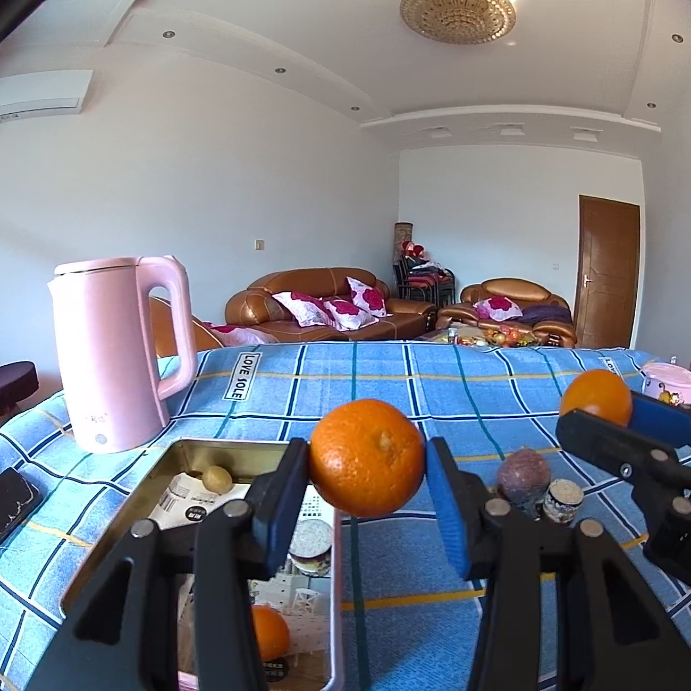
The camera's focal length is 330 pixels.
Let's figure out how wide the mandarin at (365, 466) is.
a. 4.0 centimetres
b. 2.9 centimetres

a.

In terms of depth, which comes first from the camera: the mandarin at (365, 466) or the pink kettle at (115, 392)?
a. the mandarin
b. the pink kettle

a.

